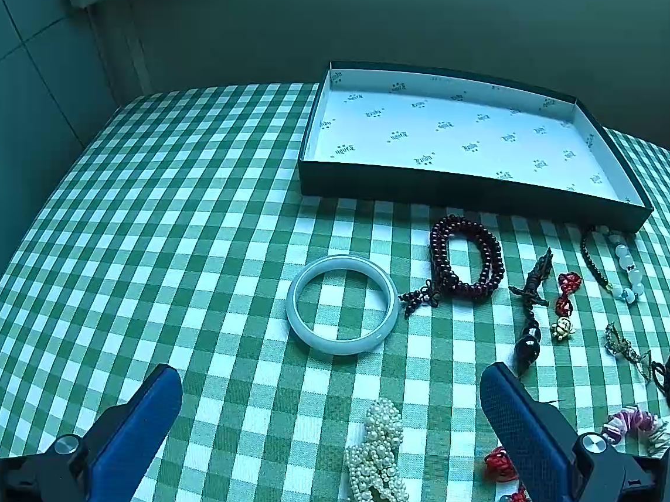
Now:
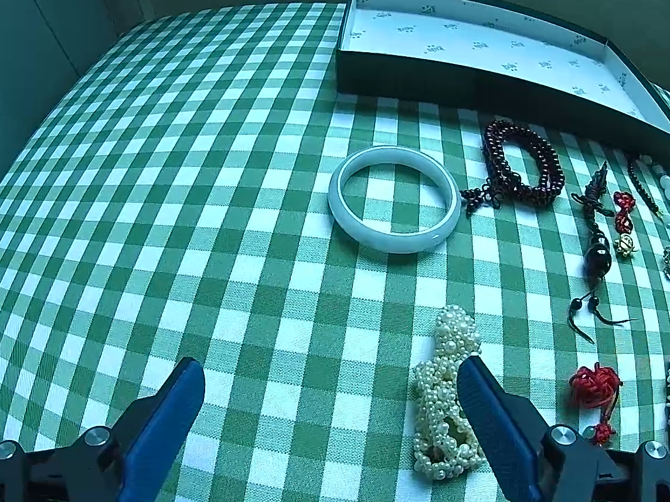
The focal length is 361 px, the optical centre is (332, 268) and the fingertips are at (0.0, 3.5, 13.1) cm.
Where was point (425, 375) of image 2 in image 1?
[351, 457]
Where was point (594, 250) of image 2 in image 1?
[523, 341]
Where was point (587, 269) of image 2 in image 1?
[516, 358]
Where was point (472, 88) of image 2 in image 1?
[425, 187]
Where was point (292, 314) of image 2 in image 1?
[255, 403]
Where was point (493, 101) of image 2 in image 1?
[444, 196]
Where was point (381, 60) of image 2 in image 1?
[338, 168]
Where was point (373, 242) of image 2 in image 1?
[321, 347]
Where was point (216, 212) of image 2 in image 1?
[197, 315]
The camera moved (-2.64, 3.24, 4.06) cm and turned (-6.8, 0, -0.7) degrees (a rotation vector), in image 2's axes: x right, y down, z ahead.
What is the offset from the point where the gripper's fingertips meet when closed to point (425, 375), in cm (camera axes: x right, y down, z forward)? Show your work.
Match in image 1: (351, 457)
Lens distortion: large, but it mostly cancels out here
With the camera's turn undone = (351, 457) rotated by (6.8, 0, 0.7) degrees = (348, 406)
Shift in x = 348 - 425 = -77 px
Pixels from centre = 348 - 332 = 16 px
Depth = (focal length * move right - pixels from centre * move ahead) / shift = (361 * (-2.64) - 16 * 4.06) / (-77) = (-953.04 - 64.96) / (-77) = -1018 / (-77) = 13.2 cm
Right of the camera: about 3.6 cm
Down from the camera: about 4.1 cm
From the fingertips = (right, down, depth) - fingertips = (3.6, 4.1, 13.2) - (0.0, 3.5, 13.1) = (3.6, 0.6, 0.1) cm
Would the fingertips close on that exact spot? maybe
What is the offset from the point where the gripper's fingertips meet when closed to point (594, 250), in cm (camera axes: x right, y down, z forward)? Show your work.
Match in image 1: (523, 341)
Lens distortion: too large to triangulate
Estimated depth: about 15.6 cm
Right of the camera: about 14.0 cm
Down from the camera: about -1.0 cm
From the fingertips = (right, down, depth) - fingertips = (14.0, -1.0, 15.6) - (0.0, 3.5, 13.1) = (14.0, -4.5, 2.5) cm
Would the fingertips close on that exact spot? no
